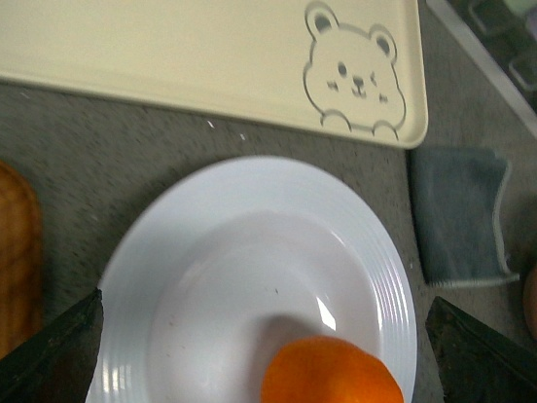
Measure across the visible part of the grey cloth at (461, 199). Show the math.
True size ≈ 12.5 cm
Opposite edges: (458, 148), (468, 285)
Size in pixels = √((468 − 458)² + (285 − 148)²) = 137 px
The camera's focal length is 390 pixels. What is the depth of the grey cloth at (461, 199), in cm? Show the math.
Distance = focal length × true size / size in pixels = 390 × 12.5 / 137 = 35.6 cm
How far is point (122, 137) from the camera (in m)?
0.226
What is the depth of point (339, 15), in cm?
32.6
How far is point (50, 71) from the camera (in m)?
0.206
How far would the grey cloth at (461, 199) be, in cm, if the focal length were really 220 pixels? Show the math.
Distance = focal length × true size / size in pixels = 220 × 12.5 / 137 = 20.1 cm
